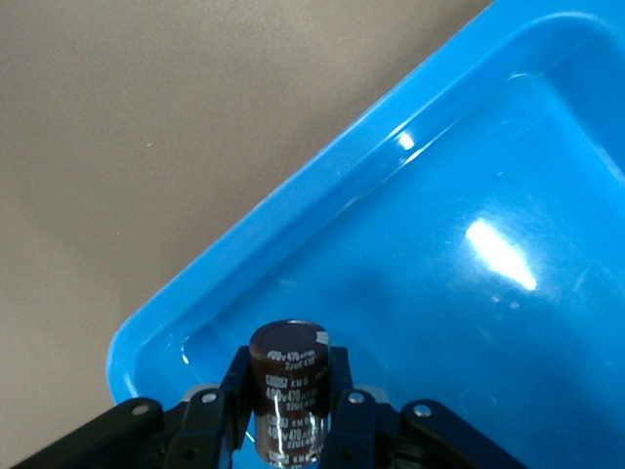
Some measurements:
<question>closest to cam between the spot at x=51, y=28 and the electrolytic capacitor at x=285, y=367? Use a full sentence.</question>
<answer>From the camera's viewpoint, the closer of the spot at x=51, y=28 and the electrolytic capacitor at x=285, y=367 is the electrolytic capacitor at x=285, y=367.</answer>
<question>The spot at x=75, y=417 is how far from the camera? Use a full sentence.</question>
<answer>By my estimate, the spot at x=75, y=417 is 219 mm from the camera.</answer>
